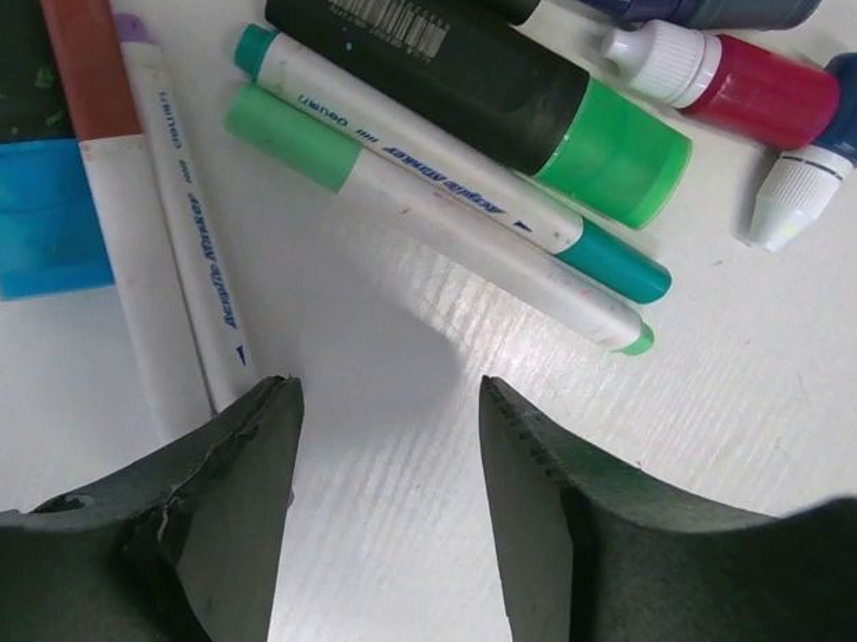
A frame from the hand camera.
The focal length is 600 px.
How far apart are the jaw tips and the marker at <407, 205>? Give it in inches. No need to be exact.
2 in

